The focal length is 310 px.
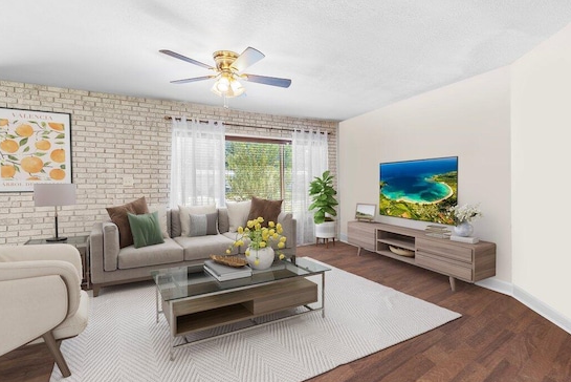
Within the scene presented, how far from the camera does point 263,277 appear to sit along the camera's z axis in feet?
8.45

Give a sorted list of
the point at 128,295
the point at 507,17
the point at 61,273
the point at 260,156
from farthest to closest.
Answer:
the point at 260,156 > the point at 128,295 > the point at 507,17 > the point at 61,273

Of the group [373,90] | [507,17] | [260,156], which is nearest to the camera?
[507,17]

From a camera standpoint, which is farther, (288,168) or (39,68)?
(288,168)

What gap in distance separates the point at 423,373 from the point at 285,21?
269cm

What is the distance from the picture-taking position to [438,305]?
294 centimetres

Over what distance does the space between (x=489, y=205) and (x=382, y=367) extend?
2.42m

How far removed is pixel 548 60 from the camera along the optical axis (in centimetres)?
268

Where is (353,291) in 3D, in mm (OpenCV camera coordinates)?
(761, 1112, 3378)

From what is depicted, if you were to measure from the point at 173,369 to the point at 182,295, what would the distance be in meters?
0.46

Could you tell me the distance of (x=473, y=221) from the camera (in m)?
3.59

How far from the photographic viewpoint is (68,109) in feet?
13.8

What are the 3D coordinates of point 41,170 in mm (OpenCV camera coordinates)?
(-3146, -264, 4088)

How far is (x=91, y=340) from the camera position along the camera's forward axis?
96.5 inches

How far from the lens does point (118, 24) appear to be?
2.47 meters

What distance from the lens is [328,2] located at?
216 cm

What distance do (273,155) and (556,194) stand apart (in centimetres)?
417

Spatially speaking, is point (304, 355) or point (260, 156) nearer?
point (304, 355)

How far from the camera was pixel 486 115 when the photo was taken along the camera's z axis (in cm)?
343

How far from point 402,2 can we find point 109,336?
3.37 m

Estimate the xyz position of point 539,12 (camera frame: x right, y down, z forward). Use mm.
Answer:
(1924, -1353, 2237)

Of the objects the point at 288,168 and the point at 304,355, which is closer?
the point at 304,355

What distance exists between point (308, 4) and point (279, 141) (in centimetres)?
363
